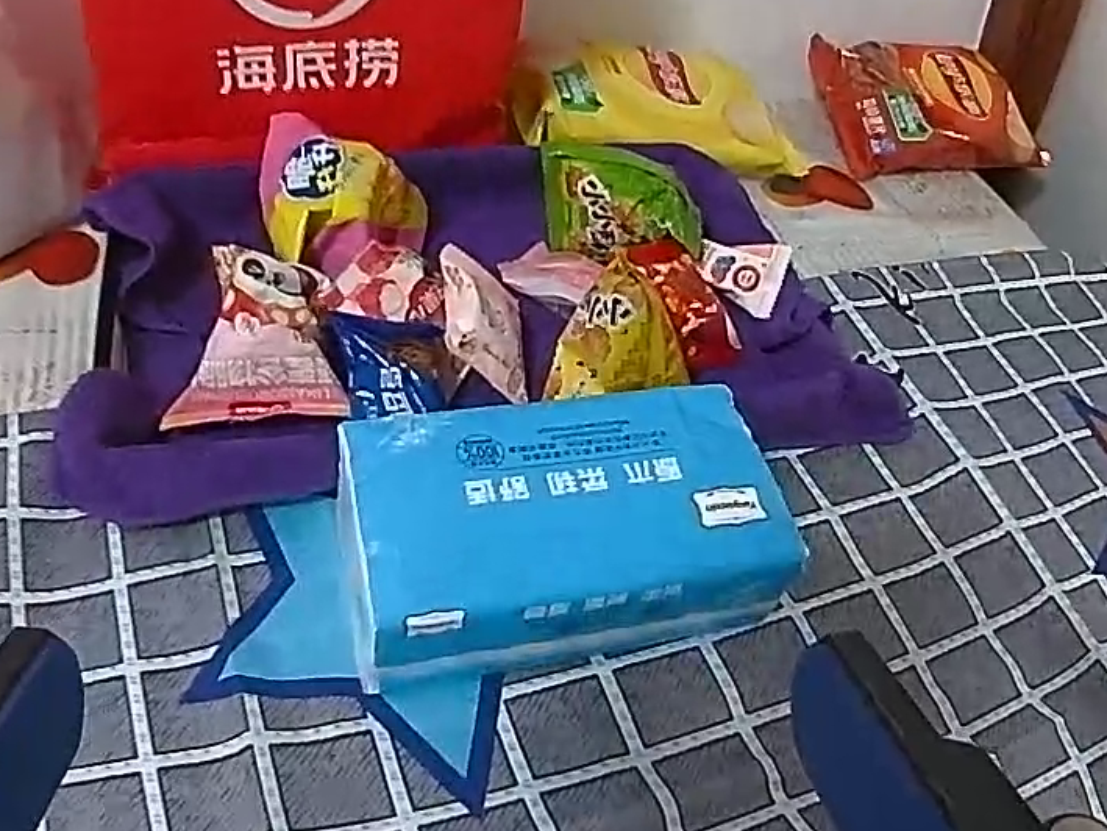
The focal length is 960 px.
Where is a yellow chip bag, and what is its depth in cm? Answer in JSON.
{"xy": [651, 99], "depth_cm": 57.1}
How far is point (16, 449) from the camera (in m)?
0.390
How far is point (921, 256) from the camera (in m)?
0.546
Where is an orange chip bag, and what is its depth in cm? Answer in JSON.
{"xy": [925, 106], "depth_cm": 61.6}
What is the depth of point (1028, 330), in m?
0.497
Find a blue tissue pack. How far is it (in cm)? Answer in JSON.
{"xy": [565, 528], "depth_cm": 31.7}
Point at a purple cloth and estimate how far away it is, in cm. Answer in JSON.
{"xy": [831, 388], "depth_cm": 40.5}
